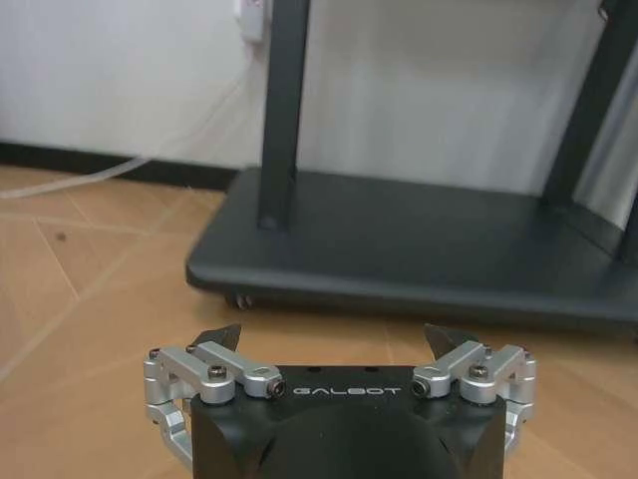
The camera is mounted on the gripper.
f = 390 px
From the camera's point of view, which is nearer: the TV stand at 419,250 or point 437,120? the TV stand at 419,250
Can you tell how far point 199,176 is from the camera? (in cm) It's 87.6 centimeters away.
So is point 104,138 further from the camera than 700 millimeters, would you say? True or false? True.
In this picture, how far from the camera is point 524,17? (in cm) 71.4 centimeters from the camera.
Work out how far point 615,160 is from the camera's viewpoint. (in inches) It's about 27.9 inches away.
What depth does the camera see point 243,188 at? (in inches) Close to 24.7 inches.
